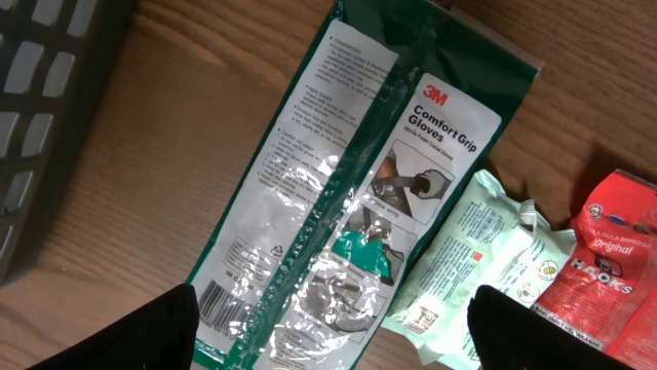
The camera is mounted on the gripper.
To get my fingers lined up with the green glove package at (404, 96), which way and how far do I move sideways? -> Right by 47 mm.
Given the gripper's current pointing direction, how far ahead of the fingertips is the green glove package at (404, 96)? -> 144 mm.
how far is the green glove package at (404, 96) off the gripper line vertically in the hand cam -> Up by 30 mm.
